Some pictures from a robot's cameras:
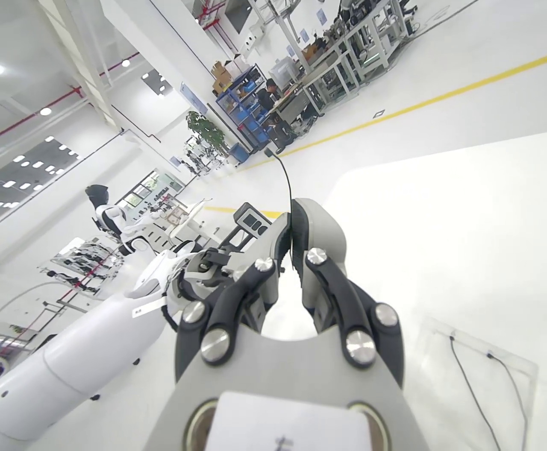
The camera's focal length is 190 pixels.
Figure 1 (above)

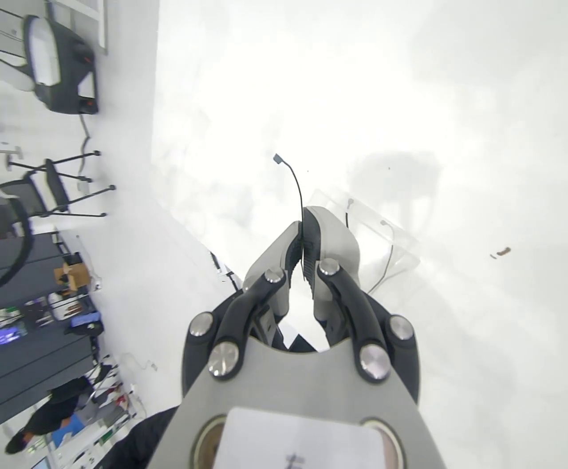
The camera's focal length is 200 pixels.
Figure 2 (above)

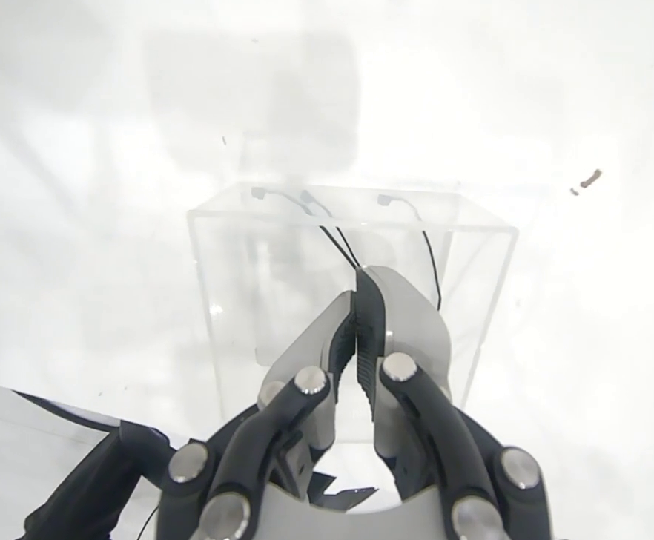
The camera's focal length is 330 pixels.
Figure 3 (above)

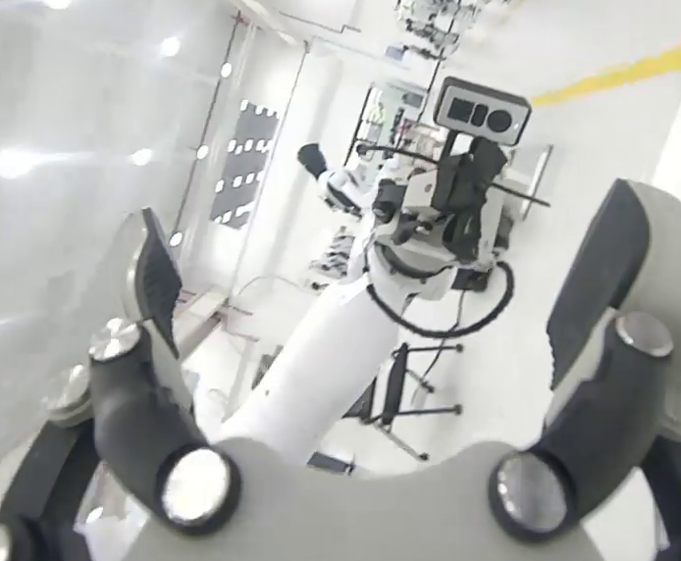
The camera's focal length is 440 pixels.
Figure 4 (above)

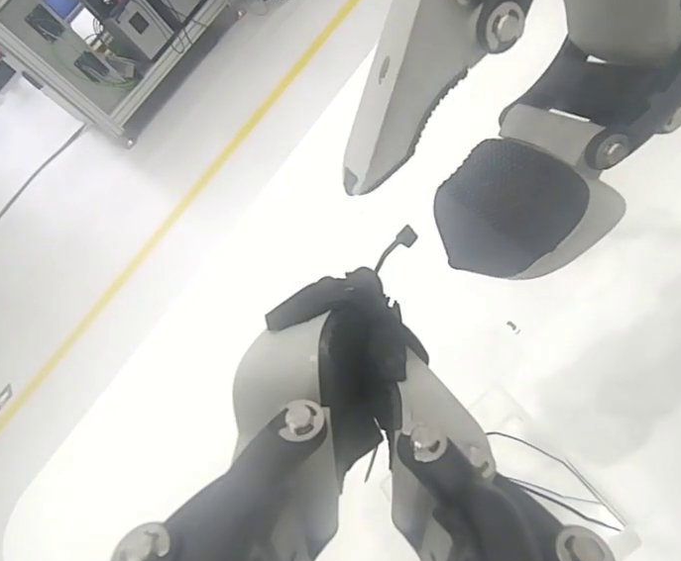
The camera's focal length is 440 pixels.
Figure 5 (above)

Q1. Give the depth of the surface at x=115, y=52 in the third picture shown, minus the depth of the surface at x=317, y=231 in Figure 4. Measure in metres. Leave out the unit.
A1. -7.4

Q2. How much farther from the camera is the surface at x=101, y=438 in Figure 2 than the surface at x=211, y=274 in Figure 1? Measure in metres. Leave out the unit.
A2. 3.2

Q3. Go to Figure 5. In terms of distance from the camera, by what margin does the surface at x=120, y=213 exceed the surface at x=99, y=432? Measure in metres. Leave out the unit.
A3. 2.2

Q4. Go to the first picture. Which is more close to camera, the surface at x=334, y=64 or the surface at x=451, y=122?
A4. surface at x=451, y=122

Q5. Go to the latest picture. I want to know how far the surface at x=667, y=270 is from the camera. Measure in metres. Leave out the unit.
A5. 0.3

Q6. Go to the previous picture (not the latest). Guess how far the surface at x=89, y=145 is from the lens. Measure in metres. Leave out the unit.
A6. 5.2

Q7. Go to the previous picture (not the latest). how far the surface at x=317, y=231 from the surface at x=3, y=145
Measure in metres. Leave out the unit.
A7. 4.3

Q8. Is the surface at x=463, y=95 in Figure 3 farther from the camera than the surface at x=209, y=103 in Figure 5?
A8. no

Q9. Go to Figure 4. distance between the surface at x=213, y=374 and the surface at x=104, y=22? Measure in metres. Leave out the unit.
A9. 5.3

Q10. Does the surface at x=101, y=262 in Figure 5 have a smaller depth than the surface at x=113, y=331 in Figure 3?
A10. no

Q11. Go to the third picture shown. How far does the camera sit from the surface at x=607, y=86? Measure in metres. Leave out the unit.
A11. 0.1

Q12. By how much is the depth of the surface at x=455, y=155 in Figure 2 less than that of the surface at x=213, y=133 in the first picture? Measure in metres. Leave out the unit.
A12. 5.0

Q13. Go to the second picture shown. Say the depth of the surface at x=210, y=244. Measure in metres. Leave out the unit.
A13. 0.3

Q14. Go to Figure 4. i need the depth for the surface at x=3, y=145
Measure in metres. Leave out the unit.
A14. 4.3

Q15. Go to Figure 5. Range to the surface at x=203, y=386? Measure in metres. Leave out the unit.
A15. 0.4

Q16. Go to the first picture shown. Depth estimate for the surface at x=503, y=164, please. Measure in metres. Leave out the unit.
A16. 0.4

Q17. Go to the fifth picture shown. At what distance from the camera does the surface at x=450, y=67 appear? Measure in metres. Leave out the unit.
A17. 0.1

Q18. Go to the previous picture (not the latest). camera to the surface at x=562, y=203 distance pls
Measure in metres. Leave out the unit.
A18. 2.2

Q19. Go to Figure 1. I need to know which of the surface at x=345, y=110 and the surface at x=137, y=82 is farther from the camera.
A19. surface at x=137, y=82

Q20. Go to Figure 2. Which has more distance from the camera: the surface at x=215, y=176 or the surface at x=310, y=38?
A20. surface at x=215, y=176

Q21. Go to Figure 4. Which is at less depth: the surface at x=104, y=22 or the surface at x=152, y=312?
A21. surface at x=152, y=312

